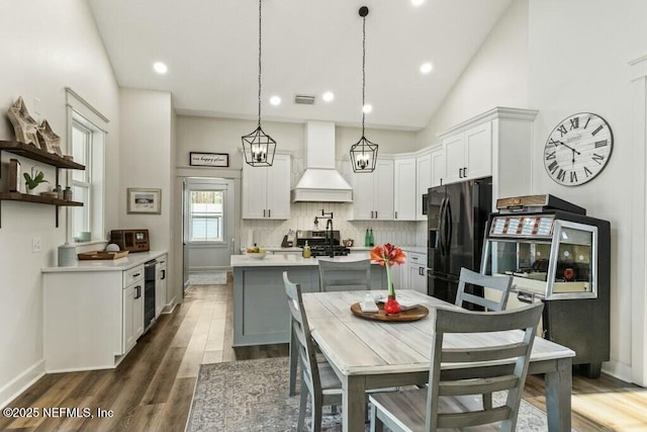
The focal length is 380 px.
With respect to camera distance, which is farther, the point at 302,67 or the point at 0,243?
the point at 302,67

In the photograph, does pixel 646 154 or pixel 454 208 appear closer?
pixel 646 154

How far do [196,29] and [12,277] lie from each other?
349 centimetres

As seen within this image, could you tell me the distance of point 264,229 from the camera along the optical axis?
6641 millimetres

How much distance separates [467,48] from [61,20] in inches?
195

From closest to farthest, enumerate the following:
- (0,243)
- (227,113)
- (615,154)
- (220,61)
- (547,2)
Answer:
(0,243), (615,154), (547,2), (220,61), (227,113)

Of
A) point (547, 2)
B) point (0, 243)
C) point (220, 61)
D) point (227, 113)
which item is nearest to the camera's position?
point (0, 243)

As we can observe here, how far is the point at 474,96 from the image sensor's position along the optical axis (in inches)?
219

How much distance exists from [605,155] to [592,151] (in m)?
0.13

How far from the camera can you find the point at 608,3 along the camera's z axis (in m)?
3.41

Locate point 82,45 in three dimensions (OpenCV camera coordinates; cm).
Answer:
(-263, -186, 415)

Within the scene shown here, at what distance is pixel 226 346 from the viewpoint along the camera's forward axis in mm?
4082

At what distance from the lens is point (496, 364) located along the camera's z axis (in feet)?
4.95

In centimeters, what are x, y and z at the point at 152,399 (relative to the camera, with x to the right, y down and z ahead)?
(-129, 137, 285)

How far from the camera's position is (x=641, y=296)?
3102mm

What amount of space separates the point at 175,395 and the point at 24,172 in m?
2.14

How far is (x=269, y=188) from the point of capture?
20.8 feet

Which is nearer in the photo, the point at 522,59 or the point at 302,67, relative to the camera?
the point at 522,59

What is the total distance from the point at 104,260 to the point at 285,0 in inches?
142

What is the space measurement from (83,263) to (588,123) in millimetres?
5009

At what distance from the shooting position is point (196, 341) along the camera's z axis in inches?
167

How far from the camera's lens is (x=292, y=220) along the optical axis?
6773mm

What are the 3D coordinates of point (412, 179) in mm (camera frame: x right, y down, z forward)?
(1553, -632, 6602)
